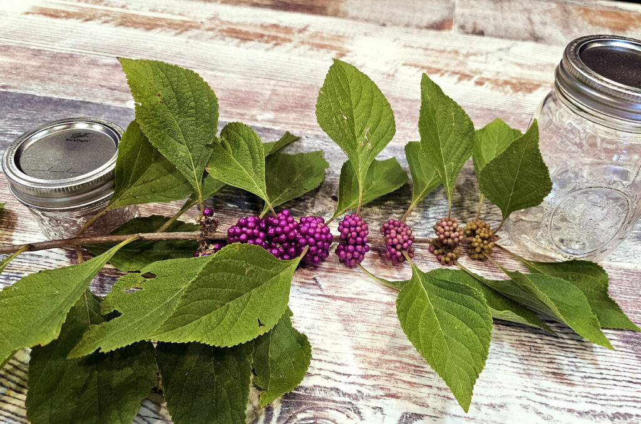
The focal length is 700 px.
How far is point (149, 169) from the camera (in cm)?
40.7
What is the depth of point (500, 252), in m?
0.456
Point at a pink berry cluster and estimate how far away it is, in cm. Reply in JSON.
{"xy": [397, 240], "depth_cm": 42.8}
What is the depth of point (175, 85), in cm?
38.8
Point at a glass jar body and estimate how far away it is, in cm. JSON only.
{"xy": [79, 218], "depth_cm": 41.1}
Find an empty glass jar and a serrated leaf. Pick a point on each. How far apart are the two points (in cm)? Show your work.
Empty glass jar: at (67, 176), depth: about 39.8 cm
Serrated leaf: at (488, 293), depth: about 40.9 cm
Difference across the image: about 25.3 cm
Depth difference = 40.9 - 39.8 = 1.1 cm
Distance = sqrt(difference across the image^2 + depth difference^2) = sqrt(25.3^2 + 1.1^2) = 25.3 cm
